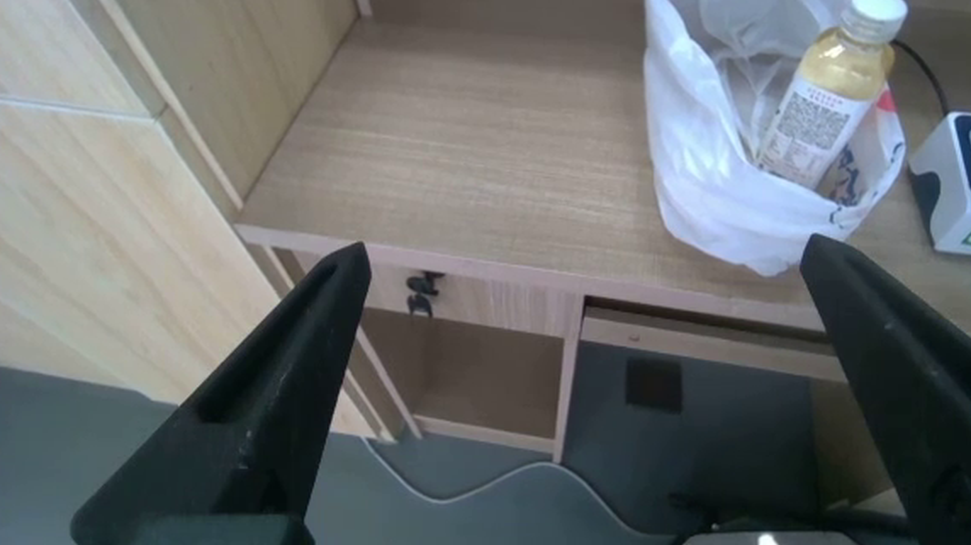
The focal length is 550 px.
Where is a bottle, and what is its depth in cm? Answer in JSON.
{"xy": [846, 65], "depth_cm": 39.0}
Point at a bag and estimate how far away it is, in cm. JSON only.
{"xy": [737, 17], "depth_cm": 56.8}
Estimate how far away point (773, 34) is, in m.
0.556
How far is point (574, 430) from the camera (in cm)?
108.1
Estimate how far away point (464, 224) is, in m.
0.480
